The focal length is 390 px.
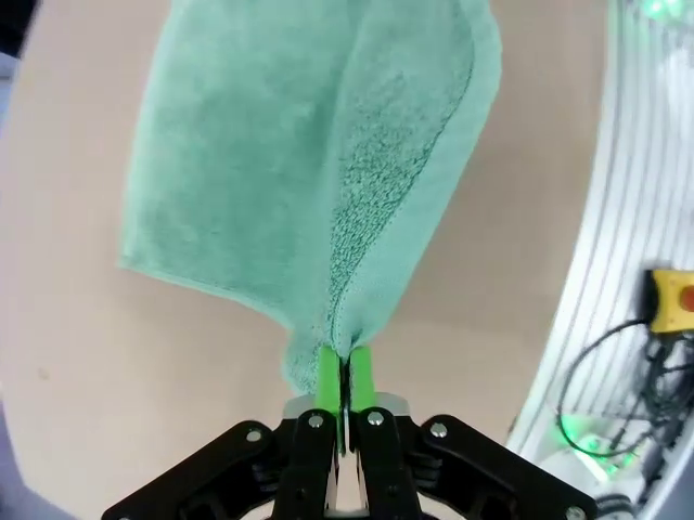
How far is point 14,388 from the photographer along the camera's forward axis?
36.0 centimetres

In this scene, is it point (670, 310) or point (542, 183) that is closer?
point (542, 183)

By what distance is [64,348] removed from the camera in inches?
13.37

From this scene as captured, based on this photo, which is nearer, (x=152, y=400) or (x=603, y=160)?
(x=152, y=400)

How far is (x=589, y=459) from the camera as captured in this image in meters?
0.420

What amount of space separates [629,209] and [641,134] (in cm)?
10.4

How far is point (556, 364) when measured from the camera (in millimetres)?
454

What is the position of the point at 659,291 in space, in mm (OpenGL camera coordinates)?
(403, -32, -391)

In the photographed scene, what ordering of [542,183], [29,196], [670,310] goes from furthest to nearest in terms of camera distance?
[670,310] > [29,196] > [542,183]

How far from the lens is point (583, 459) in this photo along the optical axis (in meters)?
0.425

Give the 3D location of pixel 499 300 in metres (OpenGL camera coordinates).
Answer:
(0.125, -0.027, -0.304)

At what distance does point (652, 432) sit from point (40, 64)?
35.21 inches

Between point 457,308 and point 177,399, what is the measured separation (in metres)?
0.269

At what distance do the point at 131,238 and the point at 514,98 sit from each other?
344 millimetres

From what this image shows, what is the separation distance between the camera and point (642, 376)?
0.447 meters

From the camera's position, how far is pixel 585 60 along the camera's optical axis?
26.2 centimetres

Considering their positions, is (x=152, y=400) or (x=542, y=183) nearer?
(x=542, y=183)

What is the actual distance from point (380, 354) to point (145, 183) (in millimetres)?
246

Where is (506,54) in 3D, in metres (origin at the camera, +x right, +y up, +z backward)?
(0.130, 0.172, -0.268)

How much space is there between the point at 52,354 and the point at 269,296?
0.901 ft

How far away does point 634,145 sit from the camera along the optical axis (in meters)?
0.397

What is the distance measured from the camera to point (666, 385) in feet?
1.463

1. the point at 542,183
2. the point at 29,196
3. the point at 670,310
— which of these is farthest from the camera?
the point at 670,310
